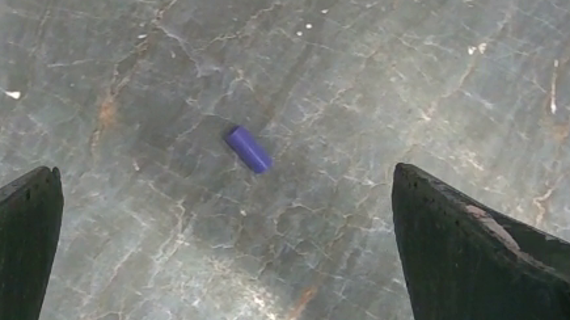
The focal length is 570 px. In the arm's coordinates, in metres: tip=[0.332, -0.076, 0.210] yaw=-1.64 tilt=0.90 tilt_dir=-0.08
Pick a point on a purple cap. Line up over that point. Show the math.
Purple cap: at (240, 139)
Spot straight below the gripper: (225, 142)
Offset right in the image ≈ 0.010 m
Offset up in the image ≈ 0.002 m
Image right, in the arm's axes = (cos(yaw), sin(yaw)) = (cos(-1.64), sin(-1.64)) = (-0.069, -0.998)
Image up, in the arm's axes = (-sin(yaw), cos(yaw)) = (0.998, -0.069)
Move = offset right × image right + offset up × image up = 0.010 × (-0.069, -0.998) + 0.002 × (0.998, -0.069) = (0.001, -0.010) m
Target = tip + move = (0.332, -0.076) + (0.001, -0.010) = (0.333, -0.086) m
Length of the move = √(0.001² + (-0.010)²) = 0.010 m
Lined up already (within 0.02 m)? 0.010 < 0.02, so yes
